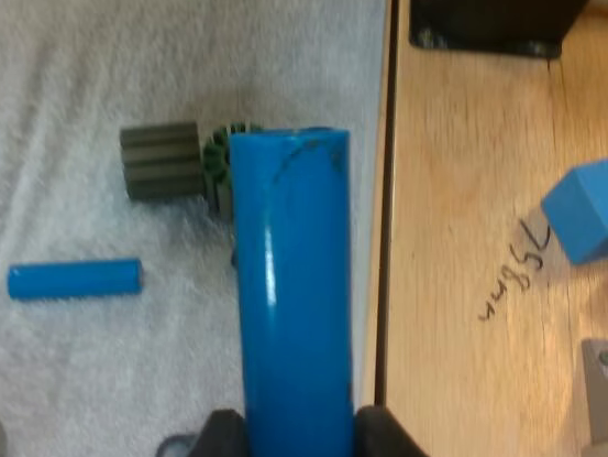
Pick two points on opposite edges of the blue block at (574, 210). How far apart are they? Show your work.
Physical span ≈ 5.2 cm
Edge pixels: (574, 167), (574, 263)
Span in the image = 263 - 167 = 96 px
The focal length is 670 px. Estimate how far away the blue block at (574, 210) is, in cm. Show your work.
Depth = focal length × physical span / span in the image = 670 × 5.2 / 96 = 36.3 cm
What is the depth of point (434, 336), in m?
0.344
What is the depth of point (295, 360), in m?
0.085
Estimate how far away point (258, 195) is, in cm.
8.2
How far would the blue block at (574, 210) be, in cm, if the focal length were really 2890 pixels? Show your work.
Depth = focal length × physical span / span in the image = 2890 × 5.2 / 96 = 156.5 cm
